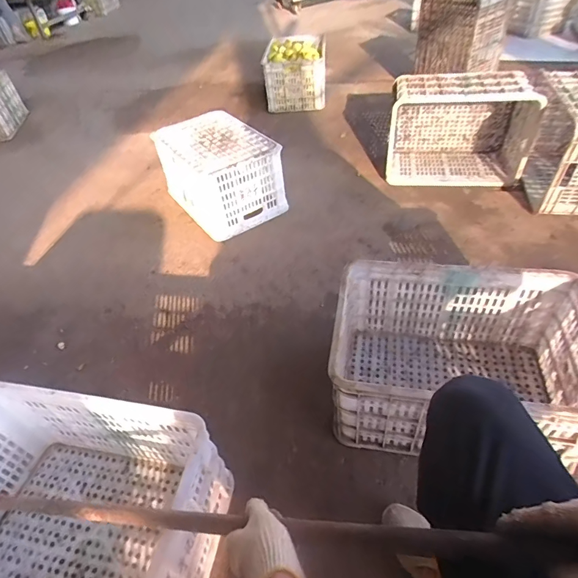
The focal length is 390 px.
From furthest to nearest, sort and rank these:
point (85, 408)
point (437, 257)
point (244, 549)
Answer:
point (437, 257) > point (85, 408) > point (244, 549)

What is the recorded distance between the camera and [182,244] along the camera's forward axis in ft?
4.781

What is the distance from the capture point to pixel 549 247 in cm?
131.4

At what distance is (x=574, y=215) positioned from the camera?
4.426ft

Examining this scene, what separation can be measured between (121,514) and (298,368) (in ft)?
1.837

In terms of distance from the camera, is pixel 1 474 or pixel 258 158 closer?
pixel 1 474

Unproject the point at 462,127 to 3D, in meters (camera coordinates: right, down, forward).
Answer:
(0.737, -0.688, 1.666)

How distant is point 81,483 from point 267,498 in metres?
0.424

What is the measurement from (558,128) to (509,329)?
3.671 ft

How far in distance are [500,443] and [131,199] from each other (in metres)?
1.669

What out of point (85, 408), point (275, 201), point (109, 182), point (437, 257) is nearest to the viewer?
point (85, 408)

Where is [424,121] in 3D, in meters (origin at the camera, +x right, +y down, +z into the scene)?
(0.575, -0.712, 1.663)

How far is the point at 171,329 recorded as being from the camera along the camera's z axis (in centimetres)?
118.7

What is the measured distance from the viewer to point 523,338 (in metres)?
1.003

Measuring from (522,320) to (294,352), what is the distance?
1.908 feet

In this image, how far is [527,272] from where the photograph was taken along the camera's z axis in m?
0.869

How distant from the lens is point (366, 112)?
201.7cm

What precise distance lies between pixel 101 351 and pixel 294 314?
57.5 cm

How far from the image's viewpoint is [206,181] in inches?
51.73

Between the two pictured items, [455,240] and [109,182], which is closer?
[455,240]

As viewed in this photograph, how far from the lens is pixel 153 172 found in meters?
1.823

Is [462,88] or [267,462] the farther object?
[462,88]

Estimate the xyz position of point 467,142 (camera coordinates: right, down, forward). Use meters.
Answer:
(0.772, -0.632, 1.693)
